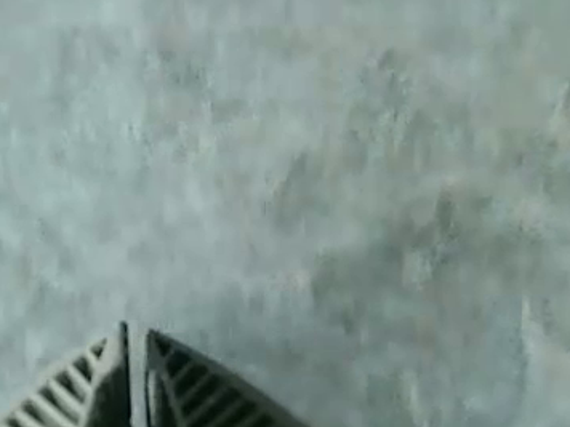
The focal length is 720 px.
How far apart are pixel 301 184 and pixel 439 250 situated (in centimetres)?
4.1

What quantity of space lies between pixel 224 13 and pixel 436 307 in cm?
10.8

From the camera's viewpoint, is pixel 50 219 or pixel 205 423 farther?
pixel 50 219

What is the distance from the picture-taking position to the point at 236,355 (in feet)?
0.589

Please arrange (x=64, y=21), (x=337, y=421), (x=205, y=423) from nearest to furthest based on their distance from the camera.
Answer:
1. (x=205, y=423)
2. (x=337, y=421)
3. (x=64, y=21)

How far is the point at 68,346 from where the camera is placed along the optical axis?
177 mm

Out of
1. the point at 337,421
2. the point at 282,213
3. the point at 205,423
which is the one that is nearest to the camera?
the point at 205,423

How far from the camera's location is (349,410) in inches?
6.94

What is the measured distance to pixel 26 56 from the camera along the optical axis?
0.693ft

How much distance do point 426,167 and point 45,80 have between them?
0.367 feet

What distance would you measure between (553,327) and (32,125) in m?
0.150

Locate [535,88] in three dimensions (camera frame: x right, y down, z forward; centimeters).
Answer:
(7.1, -3.5, 21.9)

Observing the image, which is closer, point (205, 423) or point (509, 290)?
point (205, 423)

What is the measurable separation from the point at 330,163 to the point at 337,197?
0.034ft

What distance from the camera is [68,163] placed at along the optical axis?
0.649ft

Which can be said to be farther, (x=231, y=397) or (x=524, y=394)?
(x=524, y=394)

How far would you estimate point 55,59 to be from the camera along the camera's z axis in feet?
0.694

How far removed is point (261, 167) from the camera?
20.2cm

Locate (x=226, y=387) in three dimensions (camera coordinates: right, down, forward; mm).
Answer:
(-9, 27, 110)

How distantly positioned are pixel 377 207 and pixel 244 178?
37mm

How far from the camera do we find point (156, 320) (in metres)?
0.181

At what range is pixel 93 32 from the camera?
0.217 meters

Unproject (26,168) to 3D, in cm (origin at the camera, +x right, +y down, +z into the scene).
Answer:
(-7.2, -1.3, 19.6)
